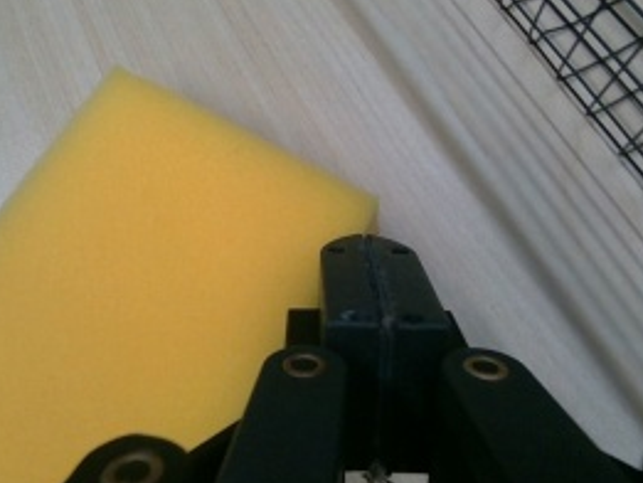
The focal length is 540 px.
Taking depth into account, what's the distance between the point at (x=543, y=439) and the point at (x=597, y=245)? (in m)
~0.090 m.

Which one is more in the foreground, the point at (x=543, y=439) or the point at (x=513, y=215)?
The point at (x=543, y=439).

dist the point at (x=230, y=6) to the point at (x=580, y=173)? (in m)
~0.109 m.

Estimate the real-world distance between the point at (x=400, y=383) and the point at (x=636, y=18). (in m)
~0.133 m.

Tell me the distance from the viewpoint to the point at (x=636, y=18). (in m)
~0.148 m.

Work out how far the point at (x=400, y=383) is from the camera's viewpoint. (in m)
~0.076 m.

